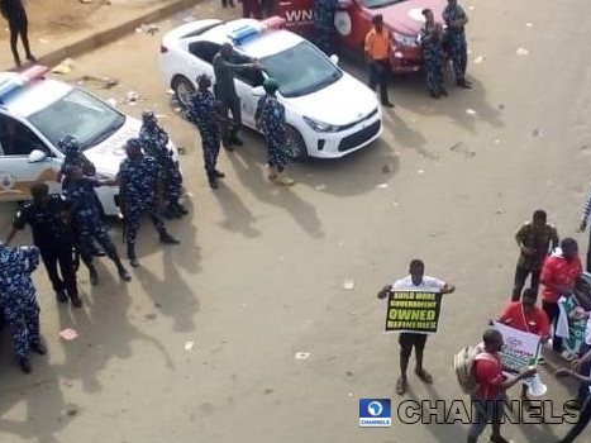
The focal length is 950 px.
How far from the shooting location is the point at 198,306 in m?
10.5

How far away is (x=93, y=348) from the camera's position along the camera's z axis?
994 cm

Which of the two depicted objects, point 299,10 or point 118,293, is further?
point 299,10

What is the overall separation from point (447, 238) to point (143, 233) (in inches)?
148

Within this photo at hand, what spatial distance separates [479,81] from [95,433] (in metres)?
8.93

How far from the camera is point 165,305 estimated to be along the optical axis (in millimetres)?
10546

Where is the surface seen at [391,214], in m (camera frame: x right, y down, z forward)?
(1.22, -0.09, 11.96)

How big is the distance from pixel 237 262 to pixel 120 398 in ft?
8.25

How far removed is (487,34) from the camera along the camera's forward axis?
16.5 meters

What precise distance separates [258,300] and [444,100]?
564 centimetres

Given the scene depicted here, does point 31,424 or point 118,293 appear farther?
point 118,293

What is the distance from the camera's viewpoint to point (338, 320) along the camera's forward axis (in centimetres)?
1015

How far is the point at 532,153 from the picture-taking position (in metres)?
13.2

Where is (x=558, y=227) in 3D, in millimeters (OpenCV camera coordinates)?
(3227, 70, 11587)

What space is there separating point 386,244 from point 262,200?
1.93 meters

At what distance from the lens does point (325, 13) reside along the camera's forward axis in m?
15.2

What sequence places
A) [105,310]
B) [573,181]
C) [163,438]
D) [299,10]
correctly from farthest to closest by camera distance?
1. [299,10]
2. [573,181]
3. [105,310]
4. [163,438]

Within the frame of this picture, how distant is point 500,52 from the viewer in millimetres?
15961

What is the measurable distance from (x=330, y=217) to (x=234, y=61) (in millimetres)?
2846

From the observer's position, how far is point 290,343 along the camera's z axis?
388 inches

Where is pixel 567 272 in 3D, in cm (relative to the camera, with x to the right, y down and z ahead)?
(256, 48, 890)

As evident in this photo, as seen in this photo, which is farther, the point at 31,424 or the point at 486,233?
the point at 486,233

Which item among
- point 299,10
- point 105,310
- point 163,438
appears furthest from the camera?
point 299,10
